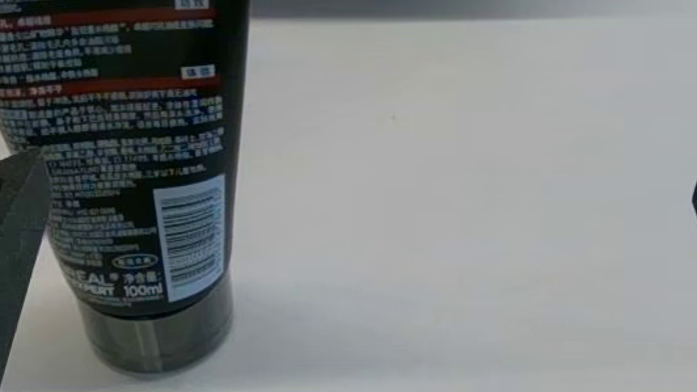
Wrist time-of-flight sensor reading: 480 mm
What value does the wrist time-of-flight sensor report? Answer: The wrist time-of-flight sensor reports 480 mm.
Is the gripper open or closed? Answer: It appears open.
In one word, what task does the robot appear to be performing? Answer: Grasping
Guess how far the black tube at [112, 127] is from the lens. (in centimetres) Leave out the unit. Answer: 20.0
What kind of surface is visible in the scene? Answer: The scene shows a plain, smooth white surface.
